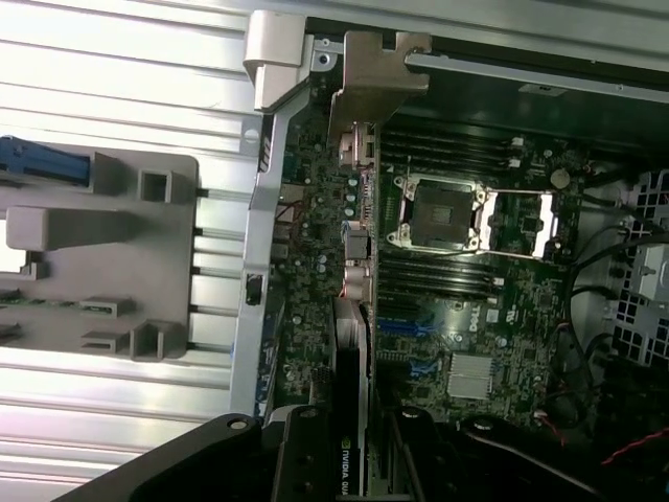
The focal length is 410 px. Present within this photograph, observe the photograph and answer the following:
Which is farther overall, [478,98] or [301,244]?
[301,244]

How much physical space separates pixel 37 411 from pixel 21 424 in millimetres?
21

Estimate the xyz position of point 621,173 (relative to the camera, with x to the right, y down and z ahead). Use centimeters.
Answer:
(29.9, -8.6, 42.2)

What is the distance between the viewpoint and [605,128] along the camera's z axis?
348 millimetres

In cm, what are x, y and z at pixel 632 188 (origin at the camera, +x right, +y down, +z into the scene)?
(31.4, -7.0, 42.7)

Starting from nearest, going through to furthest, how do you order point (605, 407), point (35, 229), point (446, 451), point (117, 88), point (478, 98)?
point (446, 451) < point (35, 229) < point (478, 98) < point (605, 407) < point (117, 88)

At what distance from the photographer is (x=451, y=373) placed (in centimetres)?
41.6

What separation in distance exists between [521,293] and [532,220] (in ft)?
0.24

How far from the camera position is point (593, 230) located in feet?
1.39

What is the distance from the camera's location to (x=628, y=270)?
0.42m

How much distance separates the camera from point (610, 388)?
1.228 feet

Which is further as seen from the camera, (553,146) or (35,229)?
(553,146)

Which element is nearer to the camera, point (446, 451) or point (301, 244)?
point (446, 451)

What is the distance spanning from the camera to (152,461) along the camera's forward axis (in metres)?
0.08

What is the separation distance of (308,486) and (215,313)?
1.225ft

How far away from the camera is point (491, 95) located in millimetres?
303

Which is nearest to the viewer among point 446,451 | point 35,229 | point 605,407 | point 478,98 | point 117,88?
point 446,451

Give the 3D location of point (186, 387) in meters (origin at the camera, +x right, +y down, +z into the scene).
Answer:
(-0.156, 0.140, 0.434)

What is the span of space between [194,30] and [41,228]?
0.819 feet

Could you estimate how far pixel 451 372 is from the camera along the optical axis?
16.38 inches

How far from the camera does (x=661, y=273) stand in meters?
0.34

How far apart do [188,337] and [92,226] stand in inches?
5.87

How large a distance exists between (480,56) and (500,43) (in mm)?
205
